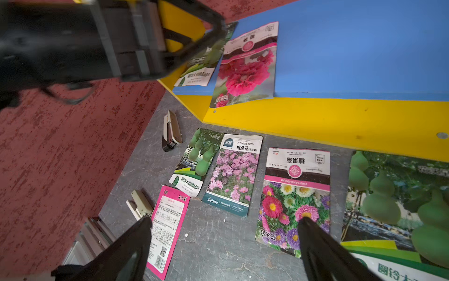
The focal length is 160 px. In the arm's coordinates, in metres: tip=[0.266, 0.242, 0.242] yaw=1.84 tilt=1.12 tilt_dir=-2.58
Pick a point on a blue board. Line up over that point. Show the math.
Blue board: at (357, 49)
Spot straight below the gripper: (292, 241)
Error right in the image ≈ 0.144 m
Error up in the image ≈ 0.184 m
Image right, in the arm's axes = (cos(yaw), sin(yaw)) = (cos(1.84), sin(1.84)) = (-0.266, 0.964)
Image up, in the arm's axes = (-sin(yaw), cos(yaw)) = (-0.964, -0.266)
Move = error right * image right + error up * image up = 0.144 * (-0.266, 0.964) + 0.184 * (-0.964, -0.266) = (-0.216, 0.090) m
Target = tip + move = (0.266, 0.242) + (-0.216, 0.090) = (0.050, 0.332) m
Distance to move = sqrt((-0.216)^2 + 0.090^2) = 0.234 m
Already lined up (within 0.02 m)? 0.234 >= 0.02, so no
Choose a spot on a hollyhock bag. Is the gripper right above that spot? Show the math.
Hollyhock bag: at (245, 79)
Spot straight below the gripper: (292, 241)
Error right in the image ≈ 0.000 m
Error up in the image ≈ 0.214 m
Image right, in the arm's axes = (cos(yaw), sin(yaw)) = (cos(1.84), sin(1.84)) = (-0.266, 0.964)
Image up, in the arm's axes = (-sin(yaw), cos(yaw)) = (-0.964, -0.266)
Move = error right * image right + error up * image up = 0.000 * (-0.266, 0.964) + 0.214 * (-0.964, -0.266) = (-0.206, -0.057) m
Target = tip + move = (0.266, 0.242) + (-0.206, -0.057) = (0.060, 0.185) m
Distance to move = sqrt((-0.206)^2 + (-0.057)^2) = 0.214 m
Lined up (within 0.02 m)? 0.214 >= 0.02, so no
